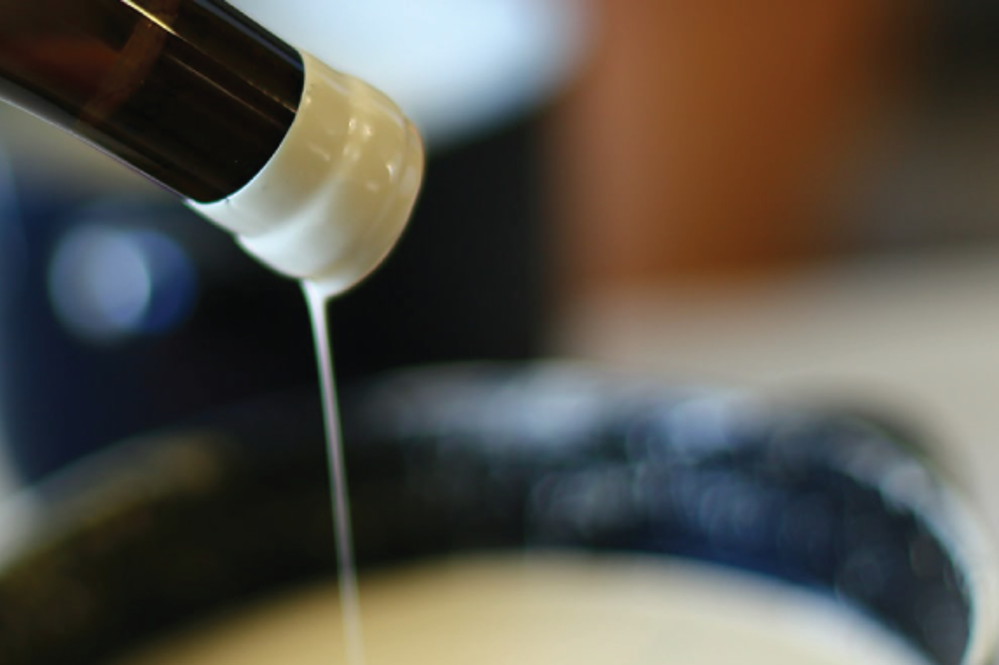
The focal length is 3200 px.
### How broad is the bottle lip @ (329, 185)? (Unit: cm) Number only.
2.9

